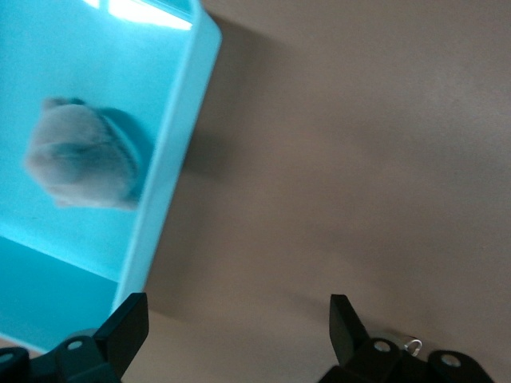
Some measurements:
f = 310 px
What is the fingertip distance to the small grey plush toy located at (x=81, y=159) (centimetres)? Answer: about 17 cm
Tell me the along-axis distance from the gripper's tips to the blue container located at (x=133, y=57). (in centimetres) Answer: about 12 cm
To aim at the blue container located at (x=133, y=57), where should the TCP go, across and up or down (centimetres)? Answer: left by 10 cm and up by 17 cm
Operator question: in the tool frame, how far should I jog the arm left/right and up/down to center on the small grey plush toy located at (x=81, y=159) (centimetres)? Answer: left by 12 cm and up by 8 cm
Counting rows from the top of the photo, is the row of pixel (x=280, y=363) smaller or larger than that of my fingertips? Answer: larger
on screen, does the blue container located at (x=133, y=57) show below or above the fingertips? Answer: above
